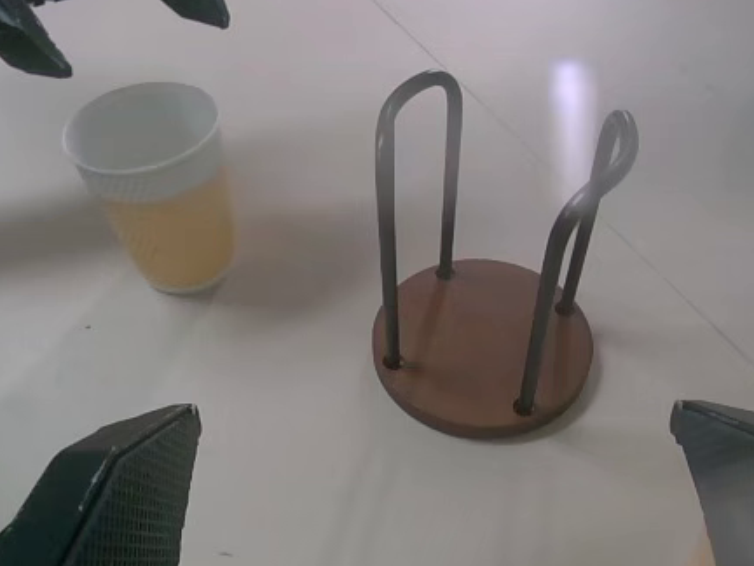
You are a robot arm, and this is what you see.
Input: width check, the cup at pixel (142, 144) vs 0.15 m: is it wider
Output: No
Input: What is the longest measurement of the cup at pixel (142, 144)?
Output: Probably 0.109 m.
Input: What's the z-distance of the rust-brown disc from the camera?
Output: About 0.340 m.
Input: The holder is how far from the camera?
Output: 0.320 m from the camera.
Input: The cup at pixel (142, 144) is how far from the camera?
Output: About 0.371 m from the camera.
